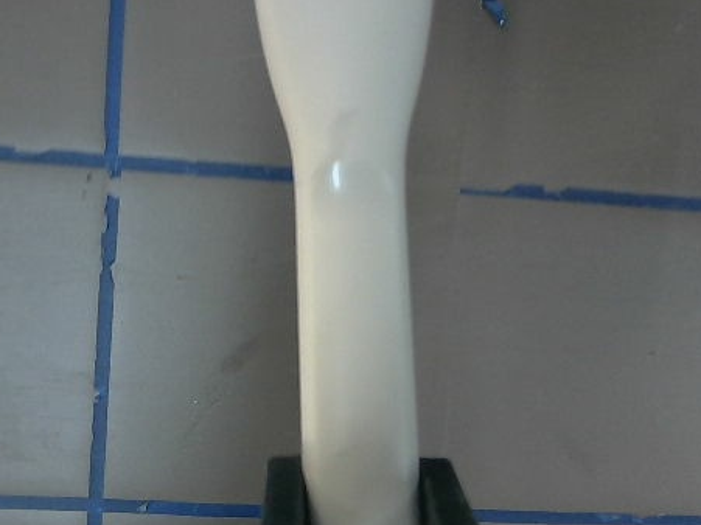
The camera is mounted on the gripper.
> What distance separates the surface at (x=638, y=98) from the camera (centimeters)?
51.9 cm
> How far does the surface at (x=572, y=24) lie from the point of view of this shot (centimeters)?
50.4 cm
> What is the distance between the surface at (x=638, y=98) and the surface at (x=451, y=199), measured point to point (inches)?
5.9 in
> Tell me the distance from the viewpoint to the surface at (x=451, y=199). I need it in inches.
20.0 in
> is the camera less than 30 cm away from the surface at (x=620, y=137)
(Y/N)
N
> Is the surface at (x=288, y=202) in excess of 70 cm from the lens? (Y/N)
N
